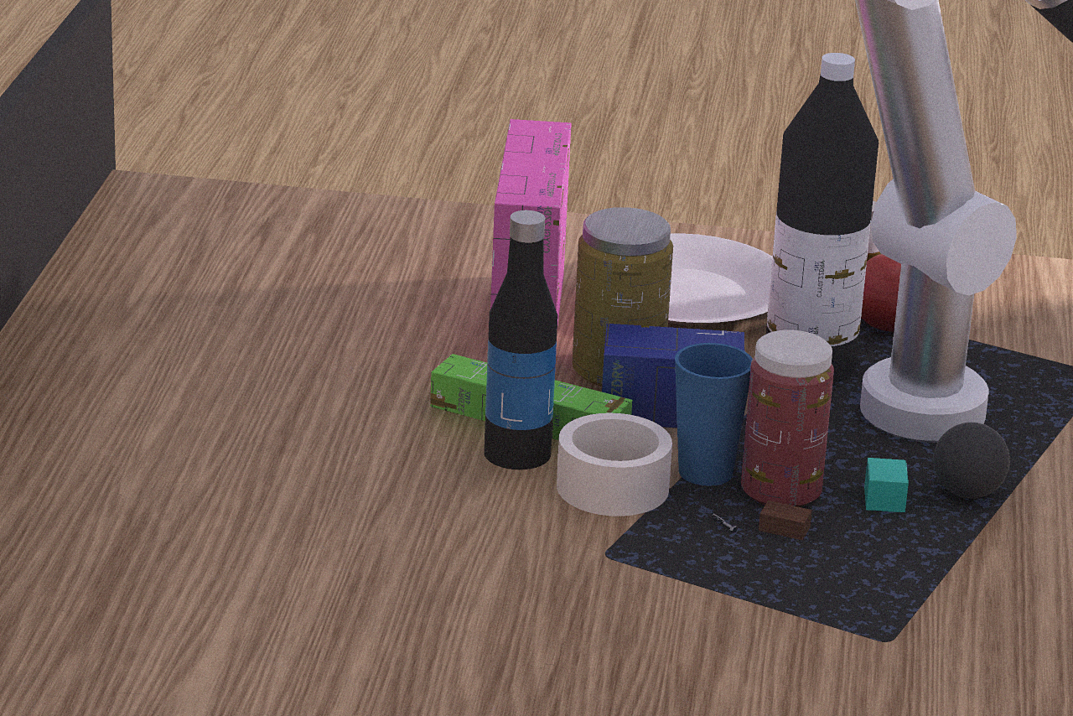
Can you tell me which is farther away, point 762,293 or the block @ 785,520? Answer: Point 762,293
Can you tell me which is farther away, point 680,213 or point 1015,499? Answer: Point 680,213
Can you tell me which is farther away, point 960,427 or point 164,72? Answer: Point 164,72
what depth is point 868,336 at
Use m. Answer: 2.81 meters
What's the range from the camera to the ball @ 971,460 (m)? Answer: 2.49 meters
At what distance from the camera does point 614,269 appear (m)? Answer: 2.63 meters
